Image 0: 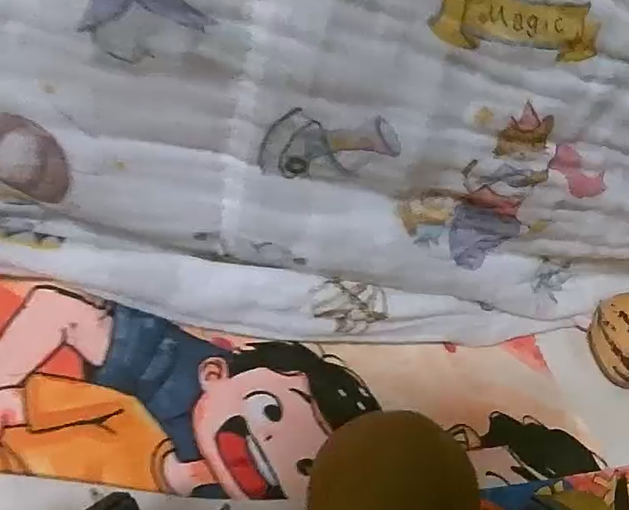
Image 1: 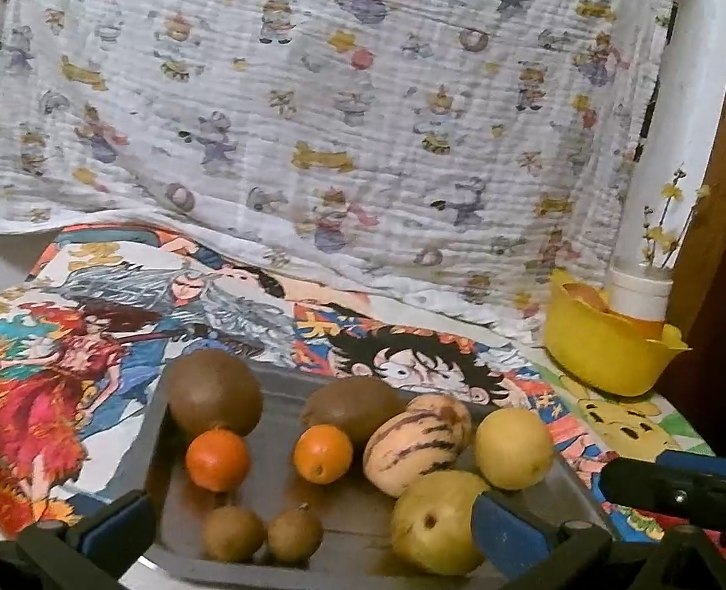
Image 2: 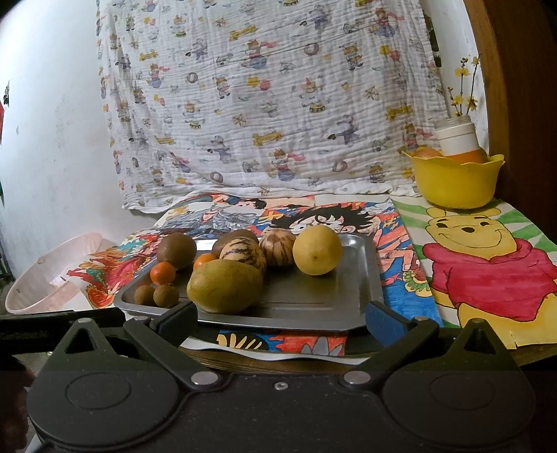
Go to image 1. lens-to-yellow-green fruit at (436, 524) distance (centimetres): 20.0
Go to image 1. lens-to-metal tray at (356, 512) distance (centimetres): 25.3
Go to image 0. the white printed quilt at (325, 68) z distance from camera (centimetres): 18.6
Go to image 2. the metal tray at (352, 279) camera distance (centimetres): 27.5
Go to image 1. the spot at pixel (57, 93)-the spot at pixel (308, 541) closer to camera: spot at pixel (308, 541)
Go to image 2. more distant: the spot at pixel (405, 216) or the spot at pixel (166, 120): spot at pixel (166, 120)
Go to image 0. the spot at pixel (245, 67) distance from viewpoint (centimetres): 18.0
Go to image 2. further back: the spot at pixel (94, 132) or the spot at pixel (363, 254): spot at pixel (94, 132)
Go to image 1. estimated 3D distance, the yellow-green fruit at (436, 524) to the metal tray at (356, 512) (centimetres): 6.8
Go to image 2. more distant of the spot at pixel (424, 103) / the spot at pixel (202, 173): spot at pixel (202, 173)
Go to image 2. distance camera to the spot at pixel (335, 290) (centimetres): 26.2
